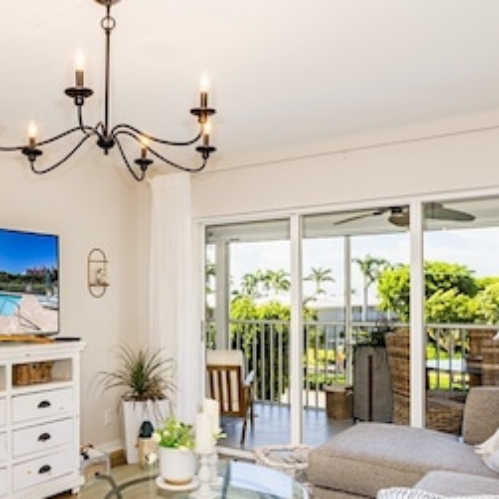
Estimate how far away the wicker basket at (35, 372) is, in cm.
372.3
